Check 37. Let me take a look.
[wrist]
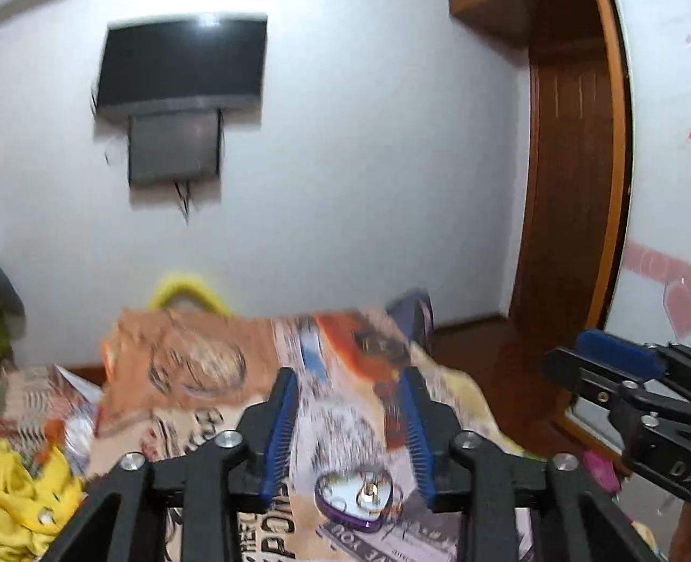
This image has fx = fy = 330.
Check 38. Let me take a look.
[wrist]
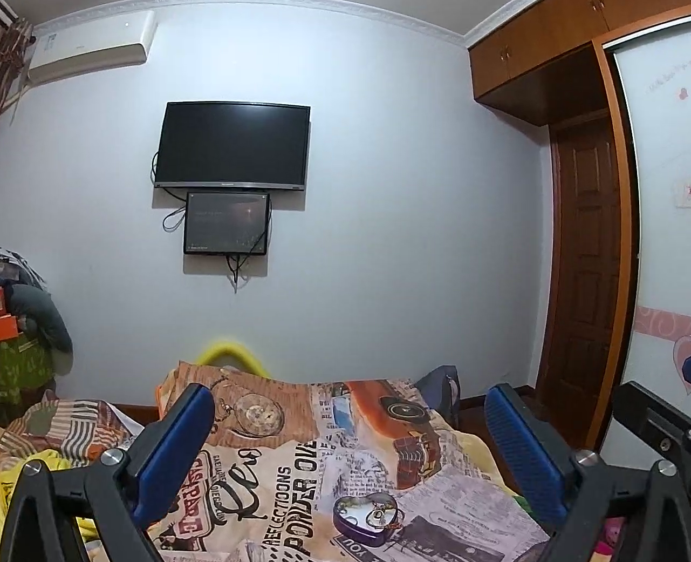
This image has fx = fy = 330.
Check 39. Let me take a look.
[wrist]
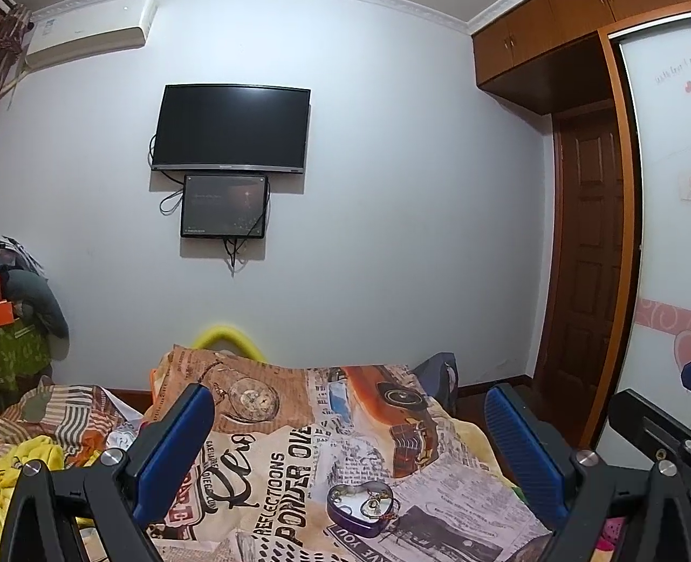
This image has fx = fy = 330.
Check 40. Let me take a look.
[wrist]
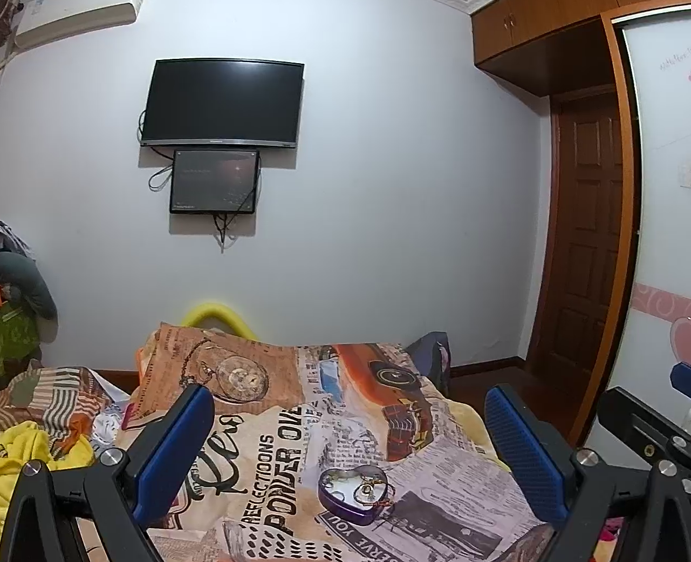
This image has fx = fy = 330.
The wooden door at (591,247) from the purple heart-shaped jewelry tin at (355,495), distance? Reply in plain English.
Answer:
Around 201 cm.
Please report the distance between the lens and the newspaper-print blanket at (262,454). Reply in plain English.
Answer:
The depth is 48 cm.
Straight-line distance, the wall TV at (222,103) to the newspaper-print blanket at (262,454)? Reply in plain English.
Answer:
Roughly 141 cm in a straight line.
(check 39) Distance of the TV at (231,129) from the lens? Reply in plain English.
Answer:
Somewhere near 136 cm.
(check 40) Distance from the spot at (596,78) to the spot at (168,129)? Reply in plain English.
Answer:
I get 237 cm.
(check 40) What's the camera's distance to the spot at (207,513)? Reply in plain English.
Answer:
That's 32 cm.
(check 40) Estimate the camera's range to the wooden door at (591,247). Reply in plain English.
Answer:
163 cm or so.
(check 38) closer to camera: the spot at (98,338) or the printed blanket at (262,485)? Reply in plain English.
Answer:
The printed blanket at (262,485) is closest.
